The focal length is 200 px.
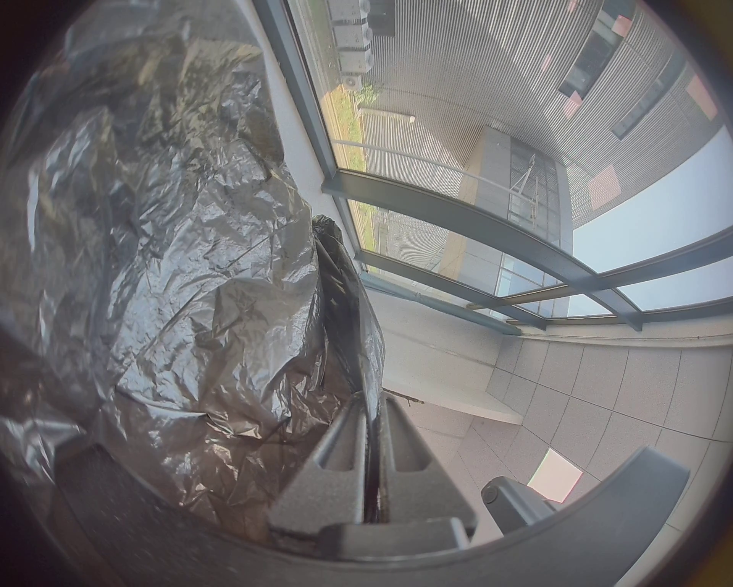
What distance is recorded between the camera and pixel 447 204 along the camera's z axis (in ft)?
3.19

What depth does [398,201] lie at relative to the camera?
3.231ft

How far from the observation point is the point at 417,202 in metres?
0.98

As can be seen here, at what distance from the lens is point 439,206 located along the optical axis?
97.2 centimetres

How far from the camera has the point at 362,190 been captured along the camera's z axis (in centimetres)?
99.8

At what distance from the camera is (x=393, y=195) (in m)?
0.99

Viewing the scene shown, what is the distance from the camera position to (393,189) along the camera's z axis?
992mm
